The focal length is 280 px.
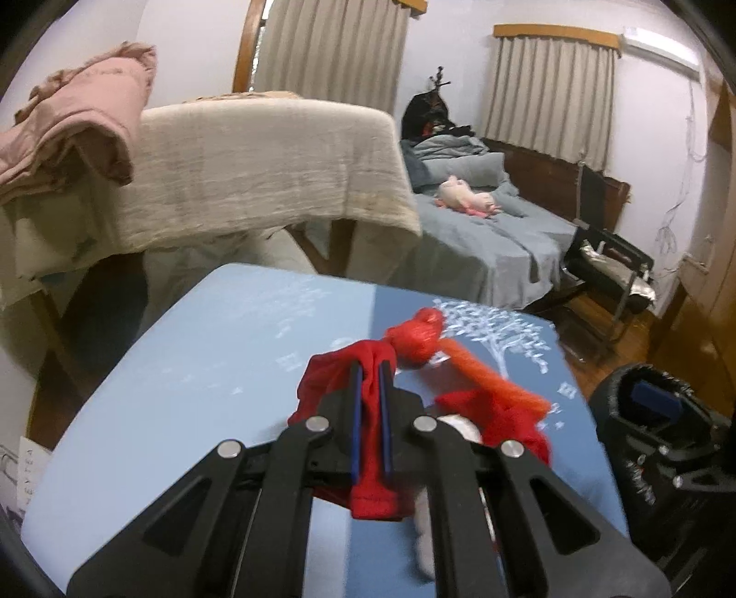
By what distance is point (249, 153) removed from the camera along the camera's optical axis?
44.8cm

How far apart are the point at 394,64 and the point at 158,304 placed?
2970mm

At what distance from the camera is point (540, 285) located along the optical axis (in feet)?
3.77

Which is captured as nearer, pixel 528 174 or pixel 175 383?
pixel 175 383

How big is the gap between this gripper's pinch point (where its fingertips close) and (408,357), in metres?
0.17

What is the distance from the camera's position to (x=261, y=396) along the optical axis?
24.2 cm

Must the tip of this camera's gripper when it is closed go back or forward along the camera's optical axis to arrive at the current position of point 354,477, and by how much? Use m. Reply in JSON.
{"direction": "back", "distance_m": 0.064}

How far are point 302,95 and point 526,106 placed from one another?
7.343 feet

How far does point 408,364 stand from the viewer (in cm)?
30.8

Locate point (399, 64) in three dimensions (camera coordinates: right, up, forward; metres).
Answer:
(0.301, 2.465, 2.158)

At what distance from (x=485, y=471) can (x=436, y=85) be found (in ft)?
11.27

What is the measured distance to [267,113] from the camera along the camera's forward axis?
42.2 cm

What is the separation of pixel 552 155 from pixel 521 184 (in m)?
0.49

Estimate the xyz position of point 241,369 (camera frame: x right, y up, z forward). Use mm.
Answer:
(-132, -69, 265)

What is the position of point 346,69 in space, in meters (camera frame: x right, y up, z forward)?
(-0.222, 2.165, 1.965)

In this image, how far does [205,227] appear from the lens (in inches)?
18.70

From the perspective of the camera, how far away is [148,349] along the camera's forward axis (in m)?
0.26

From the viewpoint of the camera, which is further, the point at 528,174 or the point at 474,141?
the point at 528,174

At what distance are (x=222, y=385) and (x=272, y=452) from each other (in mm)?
218

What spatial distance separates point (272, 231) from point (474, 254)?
59.42 inches

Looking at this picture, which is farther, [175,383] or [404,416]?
[175,383]

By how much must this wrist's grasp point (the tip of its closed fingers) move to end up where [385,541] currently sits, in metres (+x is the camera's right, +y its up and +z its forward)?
(0.011, -0.134, 0.016)

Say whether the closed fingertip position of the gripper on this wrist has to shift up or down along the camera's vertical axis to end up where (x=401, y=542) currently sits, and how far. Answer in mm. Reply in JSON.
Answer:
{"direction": "down", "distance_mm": 136}

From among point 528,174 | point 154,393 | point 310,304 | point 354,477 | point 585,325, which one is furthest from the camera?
point 528,174

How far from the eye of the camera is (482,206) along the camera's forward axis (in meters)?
1.16

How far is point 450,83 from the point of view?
2380 millimetres

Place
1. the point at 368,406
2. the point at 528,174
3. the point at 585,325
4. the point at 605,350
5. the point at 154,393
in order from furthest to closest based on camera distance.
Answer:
the point at 528,174 > the point at 585,325 > the point at 605,350 > the point at 154,393 > the point at 368,406
